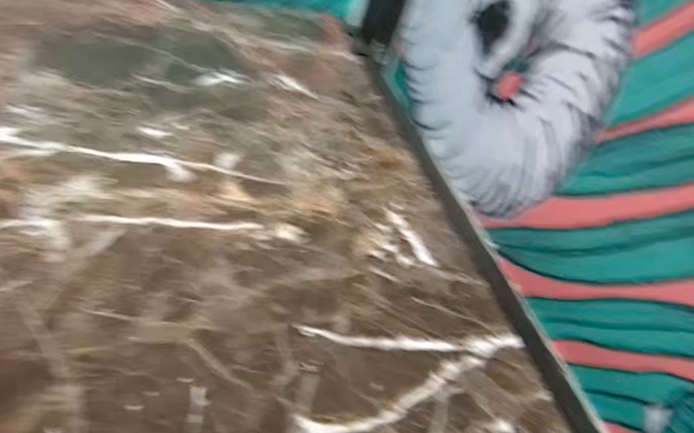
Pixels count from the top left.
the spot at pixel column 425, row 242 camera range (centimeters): 29.9
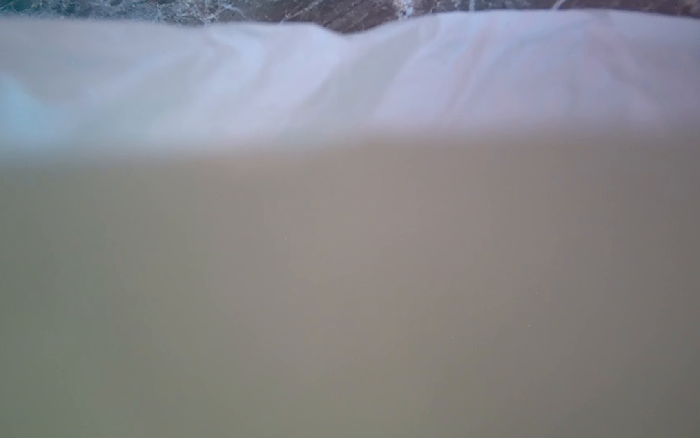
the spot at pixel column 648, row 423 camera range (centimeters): 9.0
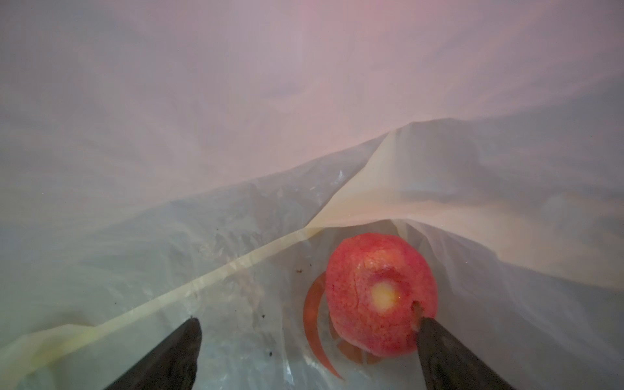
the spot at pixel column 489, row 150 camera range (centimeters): 18.5
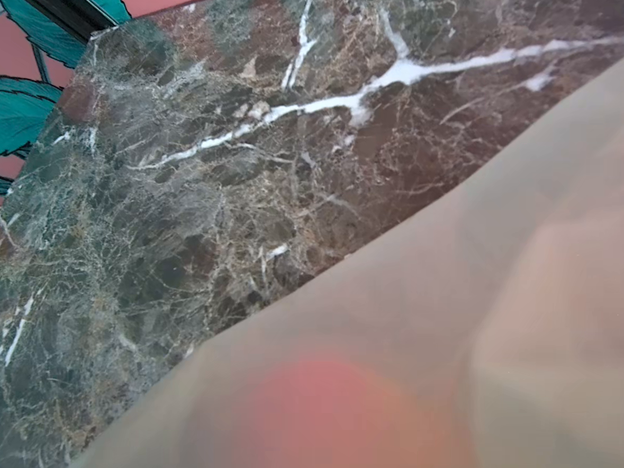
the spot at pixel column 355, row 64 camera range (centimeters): 17.6
